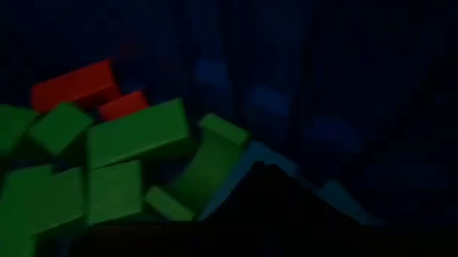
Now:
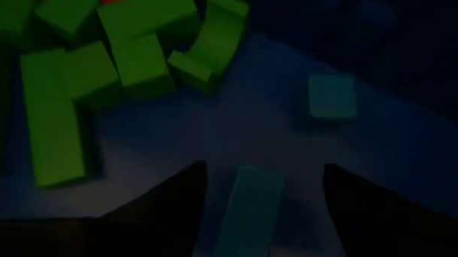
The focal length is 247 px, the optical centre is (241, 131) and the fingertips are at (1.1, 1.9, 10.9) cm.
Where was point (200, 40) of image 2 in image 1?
[190, 169]
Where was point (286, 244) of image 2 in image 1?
out of view
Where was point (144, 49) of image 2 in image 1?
[121, 181]
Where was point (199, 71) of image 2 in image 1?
[179, 213]
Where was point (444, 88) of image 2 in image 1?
out of view
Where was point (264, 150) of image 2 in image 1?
out of view
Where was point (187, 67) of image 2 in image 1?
[165, 208]
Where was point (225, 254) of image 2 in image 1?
out of view
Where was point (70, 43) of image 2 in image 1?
[61, 159]
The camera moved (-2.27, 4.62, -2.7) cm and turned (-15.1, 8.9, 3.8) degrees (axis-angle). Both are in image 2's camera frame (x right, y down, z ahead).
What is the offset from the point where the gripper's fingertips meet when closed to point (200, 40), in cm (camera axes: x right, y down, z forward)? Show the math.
In image 1: (190, 169)
Lens distortion: small
Corrected for the turn = (190, 169) rotated by (15.1, -8.9, -3.8) degrees = (149, 108)
Parallax in y = 108 - 40 = 68 px
Pixels from centre = 108 - 131 = -23 px
Depth = (focal length × move down - pixels from centre × move ahead) / parallax = (247 × 4.62 - (-23) × (-2.7)) / 68 = (1141.14 - 62.1) / 68 = 1079.04 / 68 = 15.9 cm
Right of the camera = (x - centre x) × depth / focal length = (200 - 241) × 15.9 / 247 = -2.6 cm
Down from the camera = (y - centre y) × depth / focal length = (40 - 131) × 15.9 / 247 = -5.9 cm
Offset = (right, down, depth) - fingertips = (-2.6, -5.9, 15.9) - (1.1, 1.9, 10.9) = (-3.7, -7.8, 5.0) cm
Would closing now pinch that exact spot? no
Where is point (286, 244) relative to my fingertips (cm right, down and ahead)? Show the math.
In image 1: out of view, so can't triangulate
Depth ≈ 14.5 cm
Right of the camera = (x - centre x) × depth / focal length = (286 - 241) × 14.5 / 247 = 2.6 cm
Down from the camera = (y - centre y) × depth / focal length = (244 - 131) × 14.5 / 247 = 6.6 cm
Offset = (right, down, depth) - fingertips = (2.6, 6.6, 14.5) - (1.1, 1.9, 10.9) = (1.5, 4.7, 3.6) cm
Would closing now pinch that exact spot? no
